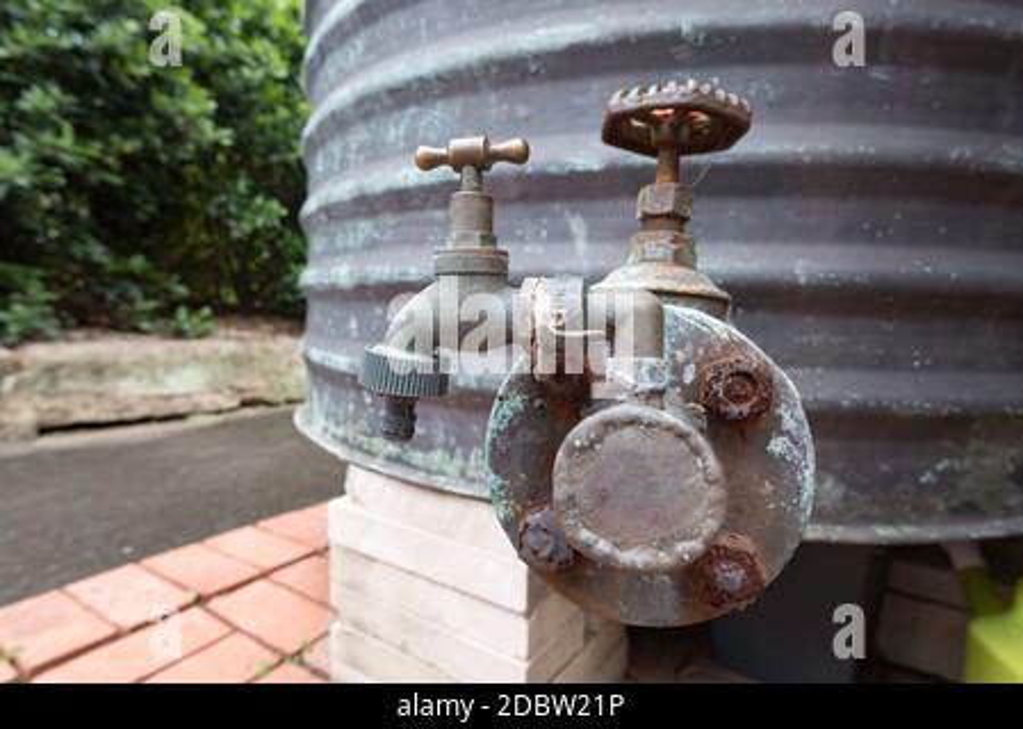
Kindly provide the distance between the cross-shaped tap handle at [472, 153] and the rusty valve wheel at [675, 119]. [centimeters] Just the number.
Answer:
11.0
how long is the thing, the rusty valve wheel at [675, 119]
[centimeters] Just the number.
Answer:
7.7
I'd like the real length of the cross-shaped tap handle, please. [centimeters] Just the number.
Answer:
6.2
